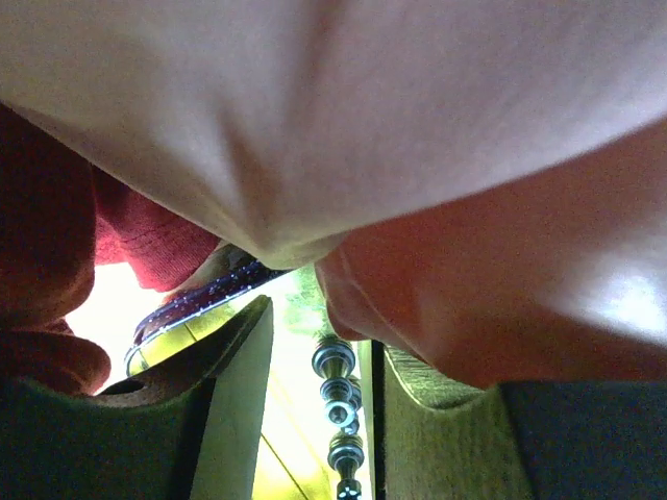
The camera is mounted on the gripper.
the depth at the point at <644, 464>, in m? 0.030 meters.
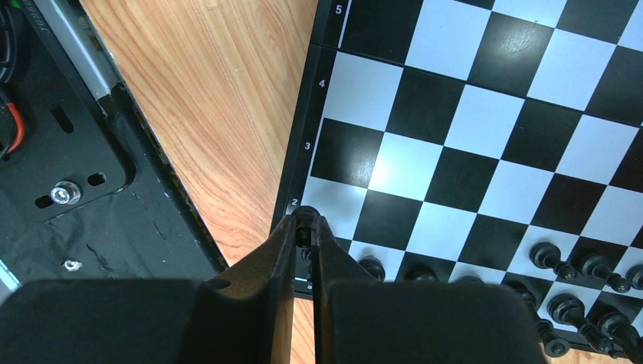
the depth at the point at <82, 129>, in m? 0.170 meters.
